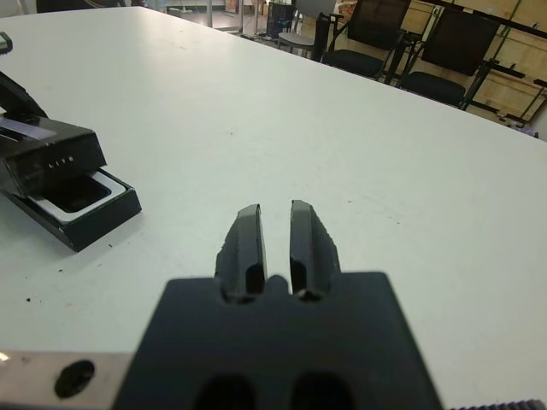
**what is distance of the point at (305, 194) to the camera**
About 23.3 cm.

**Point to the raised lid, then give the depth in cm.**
(51, 154), 14.4 cm

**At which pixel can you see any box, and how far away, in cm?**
(95, 212), 15.6 cm

